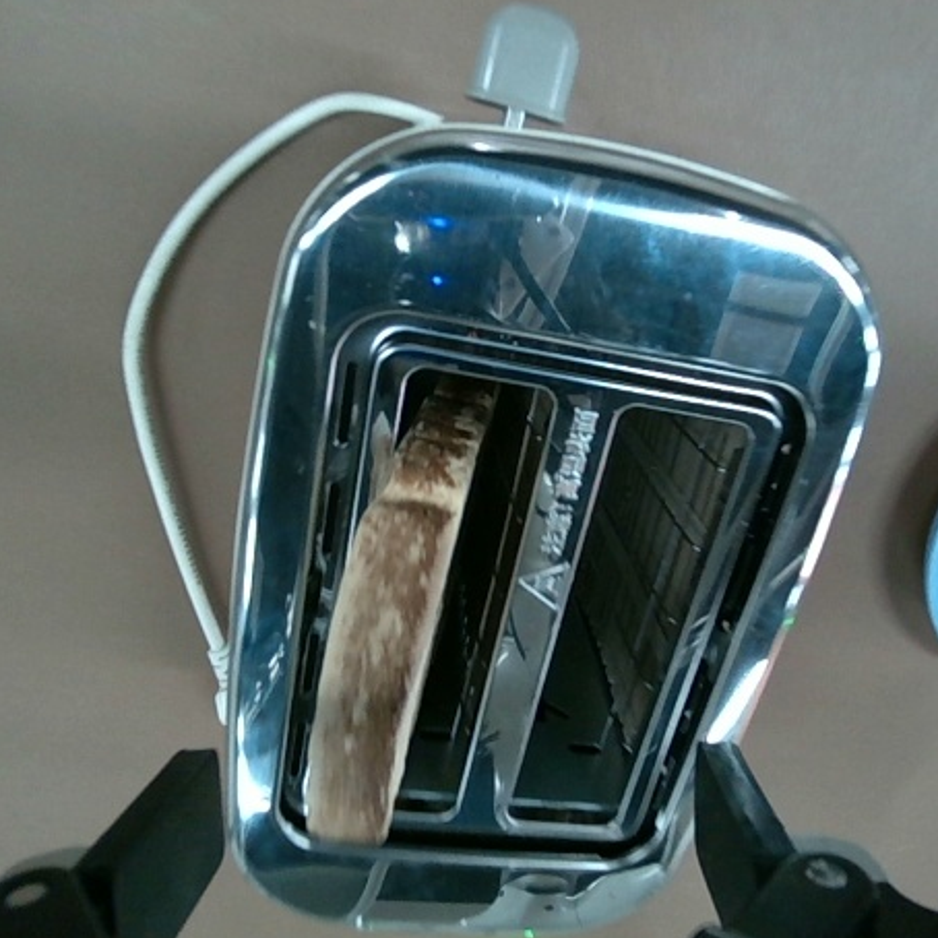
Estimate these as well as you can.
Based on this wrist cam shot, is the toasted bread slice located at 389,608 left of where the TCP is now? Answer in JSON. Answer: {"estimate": true}
